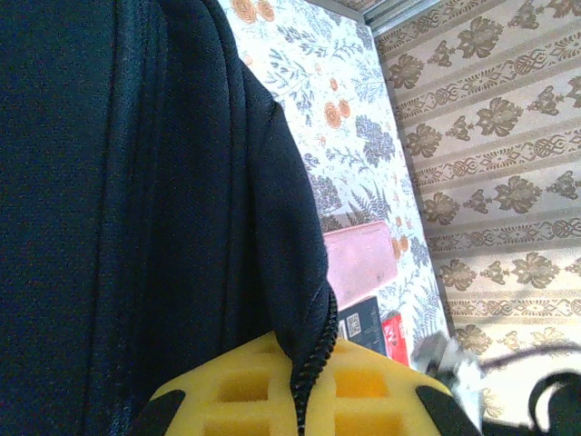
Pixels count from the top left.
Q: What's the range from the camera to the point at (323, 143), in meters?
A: 0.481 meters
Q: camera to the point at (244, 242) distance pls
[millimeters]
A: 93 millimeters
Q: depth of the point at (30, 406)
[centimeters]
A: 7.3 centimeters
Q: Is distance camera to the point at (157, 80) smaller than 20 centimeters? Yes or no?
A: yes
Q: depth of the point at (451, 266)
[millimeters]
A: 724 millimeters
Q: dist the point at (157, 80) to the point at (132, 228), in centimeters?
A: 4.0 centimeters
